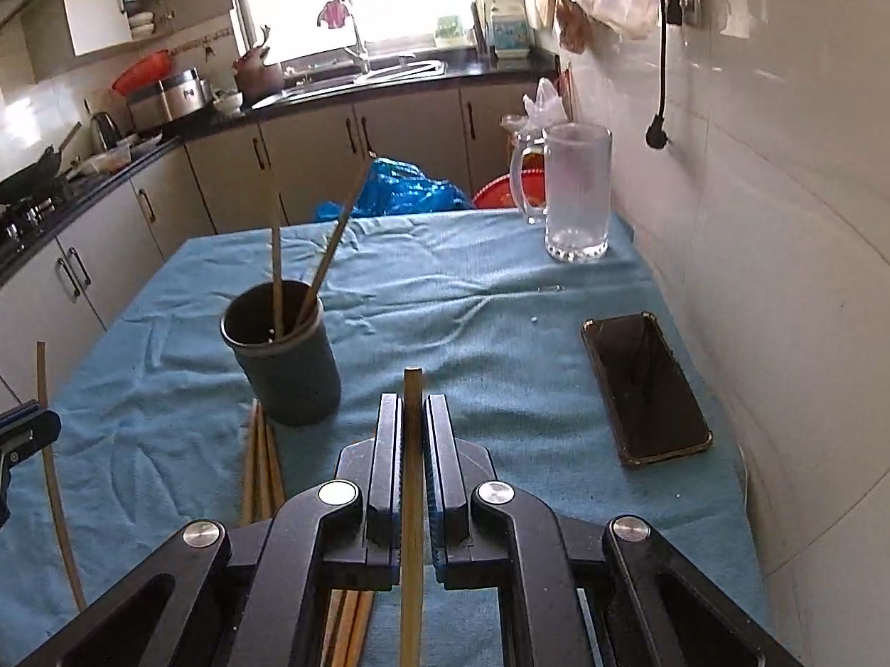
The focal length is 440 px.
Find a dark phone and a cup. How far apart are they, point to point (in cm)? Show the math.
Dark phone: at (652, 406), depth ≈ 30.4 cm
Cup: at (292, 374), depth ≈ 32.3 cm
Difference across the image ≈ 28.7 cm
Depth difference = 32.3 − 30.4 = 1.9 cm
Straight-line distance = √(difference across the image² + depth difference²) = √(28.7² + 1.9²) = 28.8 cm
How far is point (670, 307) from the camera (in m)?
0.647
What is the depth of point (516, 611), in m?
0.047
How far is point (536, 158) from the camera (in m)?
1.175
